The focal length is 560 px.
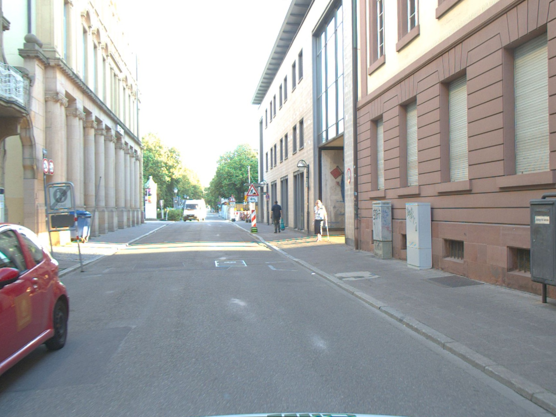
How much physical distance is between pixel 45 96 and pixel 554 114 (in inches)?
793

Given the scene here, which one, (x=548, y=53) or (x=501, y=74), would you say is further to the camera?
(x=501, y=74)

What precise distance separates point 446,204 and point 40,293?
9032 mm

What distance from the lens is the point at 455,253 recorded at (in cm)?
1222

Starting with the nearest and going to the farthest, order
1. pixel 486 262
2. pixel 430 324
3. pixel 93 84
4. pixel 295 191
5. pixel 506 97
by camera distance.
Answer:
1. pixel 430 324
2. pixel 506 97
3. pixel 486 262
4. pixel 93 84
5. pixel 295 191

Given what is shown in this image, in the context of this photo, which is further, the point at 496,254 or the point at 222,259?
the point at 222,259

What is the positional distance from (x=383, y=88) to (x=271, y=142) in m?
28.6

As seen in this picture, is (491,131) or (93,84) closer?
(491,131)

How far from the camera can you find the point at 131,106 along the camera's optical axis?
4759 centimetres

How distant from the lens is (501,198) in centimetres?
1004

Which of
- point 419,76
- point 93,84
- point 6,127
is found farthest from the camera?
point 93,84

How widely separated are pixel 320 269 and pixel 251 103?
43746 mm

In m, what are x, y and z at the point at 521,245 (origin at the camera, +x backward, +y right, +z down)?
(-9.43, 4.11, 0.60)

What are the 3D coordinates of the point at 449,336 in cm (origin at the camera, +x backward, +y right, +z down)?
(-659, 202, 144)

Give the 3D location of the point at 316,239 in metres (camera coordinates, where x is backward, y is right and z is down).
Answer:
(-24.41, 1.66, 1.28)

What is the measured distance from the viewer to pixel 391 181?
626 inches

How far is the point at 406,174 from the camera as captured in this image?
15.2 meters

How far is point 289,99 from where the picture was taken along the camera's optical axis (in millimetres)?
35136

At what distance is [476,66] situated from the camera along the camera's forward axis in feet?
35.6

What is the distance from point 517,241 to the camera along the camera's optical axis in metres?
9.44

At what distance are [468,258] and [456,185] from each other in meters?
1.50

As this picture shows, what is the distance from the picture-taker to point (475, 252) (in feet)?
35.8

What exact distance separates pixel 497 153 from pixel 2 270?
8.16 m
